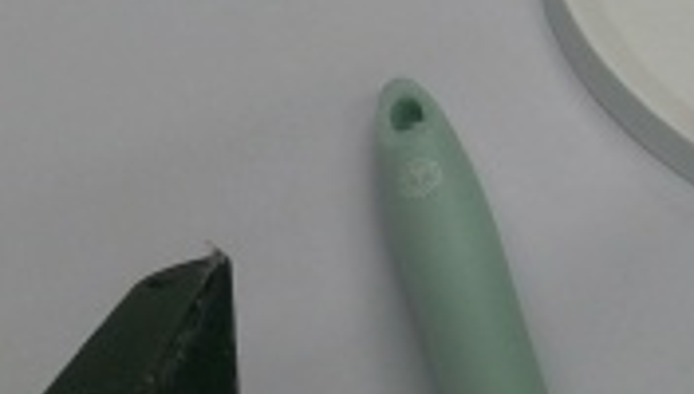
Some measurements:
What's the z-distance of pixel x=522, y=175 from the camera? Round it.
The depth is 23 centimetres.

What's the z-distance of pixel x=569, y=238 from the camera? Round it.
The depth is 22 centimetres.

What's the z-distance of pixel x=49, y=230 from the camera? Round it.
The depth is 22 centimetres.

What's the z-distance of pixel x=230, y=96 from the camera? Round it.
The depth is 25 centimetres.

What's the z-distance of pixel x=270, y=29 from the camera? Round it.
The depth is 27 centimetres.

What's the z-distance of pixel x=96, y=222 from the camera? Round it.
The depth is 23 centimetres.

